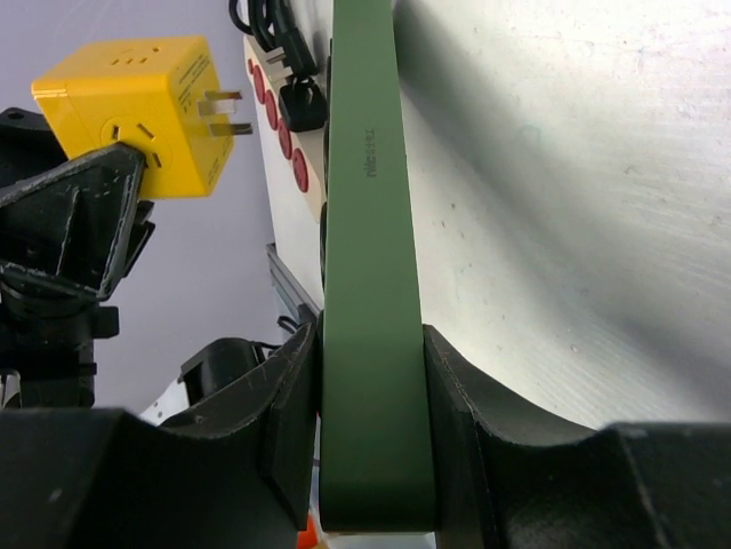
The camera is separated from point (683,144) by 4.9 inches.
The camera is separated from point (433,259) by 10.4 inches.
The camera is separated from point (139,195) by 8.5 inches.
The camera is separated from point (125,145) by 7.7 inches.
